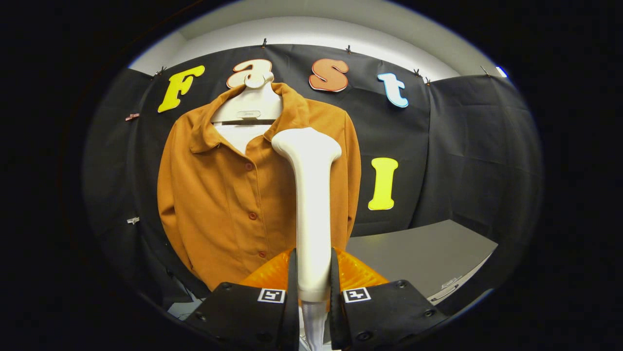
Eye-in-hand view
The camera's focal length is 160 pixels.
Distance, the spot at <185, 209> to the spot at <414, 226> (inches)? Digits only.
45.6
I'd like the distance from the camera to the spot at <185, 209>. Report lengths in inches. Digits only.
9.0
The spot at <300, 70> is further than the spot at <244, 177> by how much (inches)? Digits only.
13.5
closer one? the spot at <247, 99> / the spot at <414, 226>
spot at <247, 99>
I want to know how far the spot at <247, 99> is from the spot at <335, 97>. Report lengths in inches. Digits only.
21.2
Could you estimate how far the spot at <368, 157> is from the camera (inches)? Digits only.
28.9
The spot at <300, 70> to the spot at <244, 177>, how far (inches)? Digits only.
27.8
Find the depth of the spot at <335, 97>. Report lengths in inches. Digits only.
25.7
